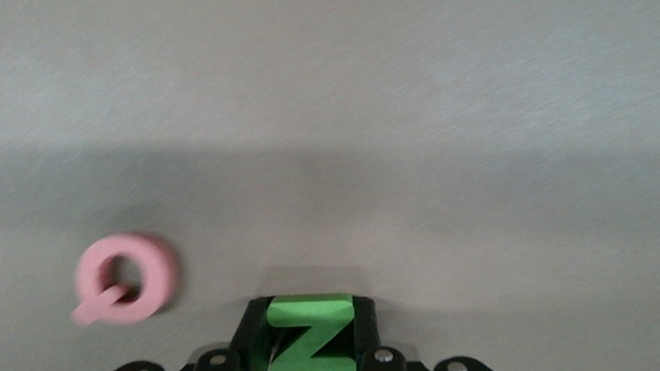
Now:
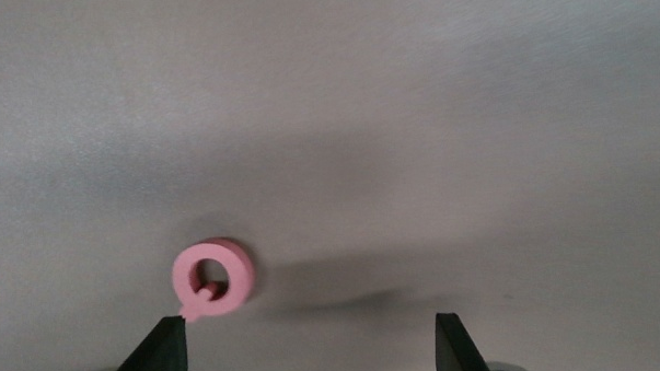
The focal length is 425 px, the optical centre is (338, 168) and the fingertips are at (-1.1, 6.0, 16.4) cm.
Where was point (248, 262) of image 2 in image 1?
[172, 269]
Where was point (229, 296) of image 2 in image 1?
[139, 303]
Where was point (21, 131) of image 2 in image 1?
out of view
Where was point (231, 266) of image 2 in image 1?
[151, 268]
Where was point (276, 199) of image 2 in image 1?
[223, 205]
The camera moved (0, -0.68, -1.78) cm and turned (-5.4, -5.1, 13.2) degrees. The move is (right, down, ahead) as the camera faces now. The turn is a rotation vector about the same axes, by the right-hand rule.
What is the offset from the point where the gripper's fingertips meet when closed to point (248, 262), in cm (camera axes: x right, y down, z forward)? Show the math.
In image 1: (172, 269)
Lens distortion: small
Corrected for the turn = (172, 269) rotated by (5.4, 5.1, -13.2) degrees = (238, 255)
Disparity in x = 238 − 248 = -10 px
Pixels from centre = 238 − 338 = -100 px
Depth = (focal length × move right − pixels from centre × move ahead) / disparity = (425 × 0 − (-100) × (-1.78)) / (-10) = (0 − 178) / (-10) = -178 / (-10) = 17.8 cm
Right of the camera = (x − centre x) × depth / focal length = (248 − 338) × 17.8 / 425 = -3.8 cm
Down from the camera = (y − centre y) × depth / focal length = (262 − 168) × 17.8 / 425 = 3.9 cm
Offset = (right, down, depth) − fingertips = (-3.8, 3.9, 17.8) − (-1.1, 6.0, 16.4) = (-2.7, -2.1, 1.4) cm
Between the fingers? no
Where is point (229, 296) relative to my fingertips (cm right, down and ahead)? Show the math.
In image 1: (139, 303)
Lens distortion: small
Corrected for the turn = (139, 303) rotated by (5.4, 5.1, -13.2) degrees = (217, 291)
Disparity in x = 217 − 229 = -12 px
Pixels from centre = 217 − 338 = -121 px
Depth = (focal length × move right − pixels from centre × move ahead) / disparity = (425 × 0 − (-121) × (-1.78)) / (-12) = (0 − 215.38) / (-12) = -215.38 / (-12) = 17.9 cm
Right of the camera = (x − centre x) × depth / focal length = (229 − 338) × 17.9 / 425 = -4.6 cm
Down from the camera = (y − centre y) × depth / focal length = (296 − 168) × 17.9 / 425 = 5.4 cm
Offset = (right, down, depth) − fingertips = (-4.6, 5.4, 17.9) − (-1.1, 6.0, 16.4) = (-3.5, -0.6, 1.5) cm
Between the fingers? no
